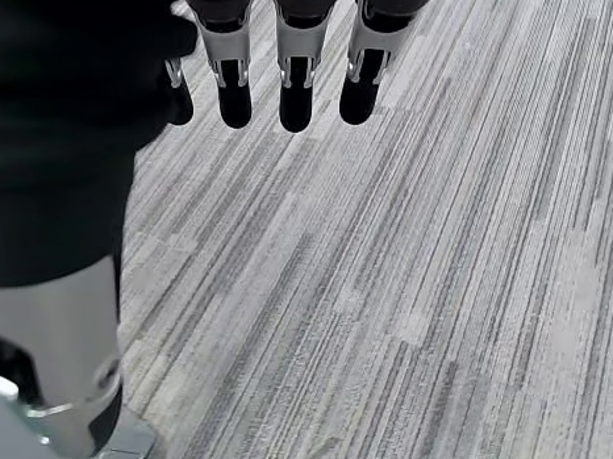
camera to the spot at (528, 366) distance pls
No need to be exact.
23 inches
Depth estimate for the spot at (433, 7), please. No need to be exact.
41 inches
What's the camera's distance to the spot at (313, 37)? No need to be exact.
6 inches
